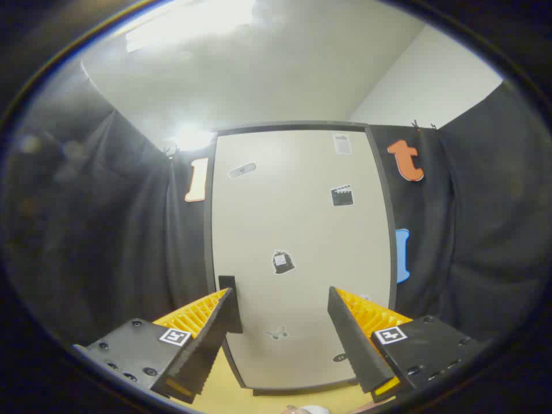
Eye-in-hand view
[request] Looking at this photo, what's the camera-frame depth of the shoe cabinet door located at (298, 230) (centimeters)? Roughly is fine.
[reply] 31 cm.
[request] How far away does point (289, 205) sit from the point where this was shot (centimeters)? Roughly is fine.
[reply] 33 cm.
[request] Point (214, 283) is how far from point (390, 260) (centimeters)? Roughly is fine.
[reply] 32 cm.
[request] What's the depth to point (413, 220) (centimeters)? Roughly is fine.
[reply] 73 cm.
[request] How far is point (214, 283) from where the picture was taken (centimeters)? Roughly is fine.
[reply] 29 cm.
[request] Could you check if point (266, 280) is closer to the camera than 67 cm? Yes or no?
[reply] Yes.
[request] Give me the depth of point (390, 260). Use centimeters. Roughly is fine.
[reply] 28 cm.
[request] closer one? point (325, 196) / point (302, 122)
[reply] Point (325, 196).
